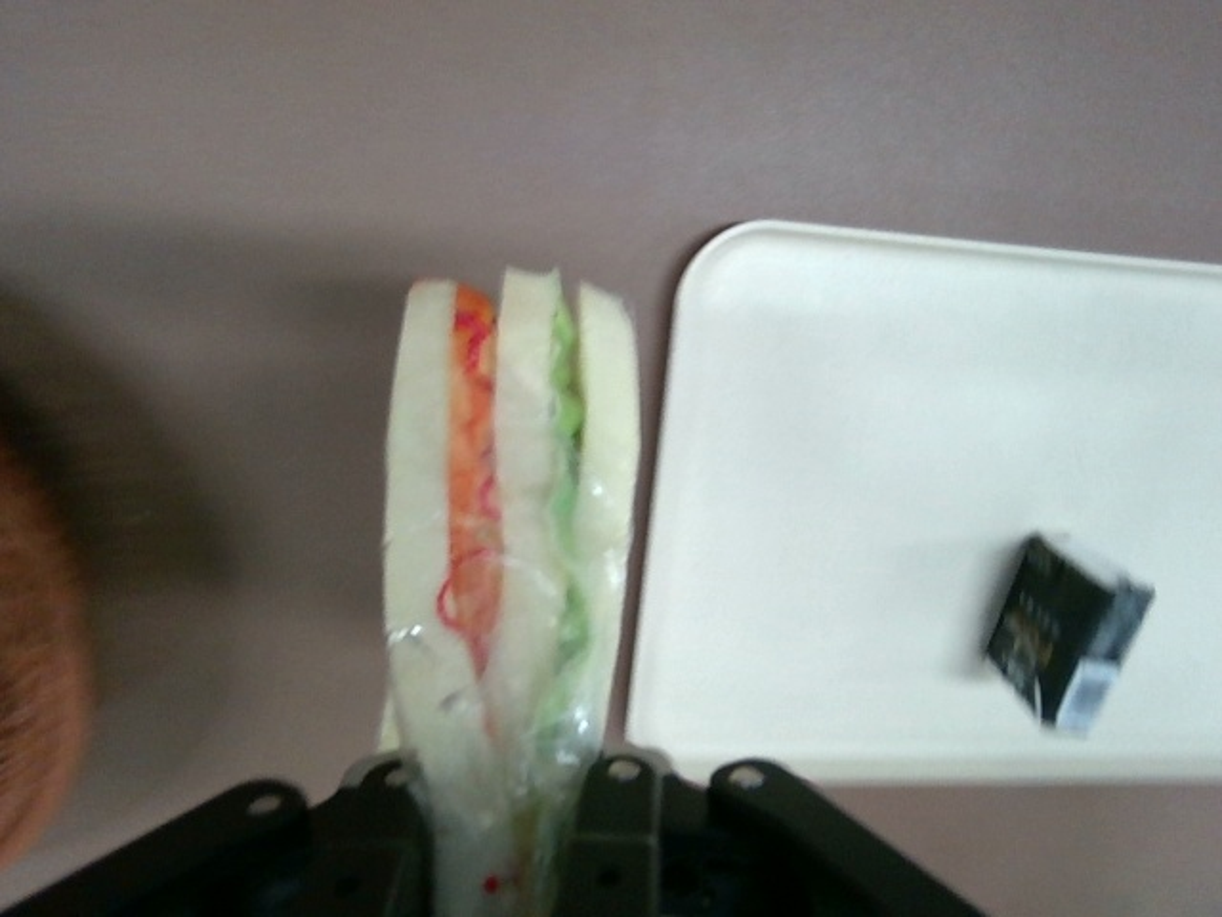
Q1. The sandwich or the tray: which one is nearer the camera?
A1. the sandwich

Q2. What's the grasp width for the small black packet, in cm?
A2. approximately 6.0 cm

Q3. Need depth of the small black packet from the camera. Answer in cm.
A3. approximately 32.5 cm

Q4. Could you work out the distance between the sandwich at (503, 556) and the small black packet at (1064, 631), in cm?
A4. approximately 29.5 cm

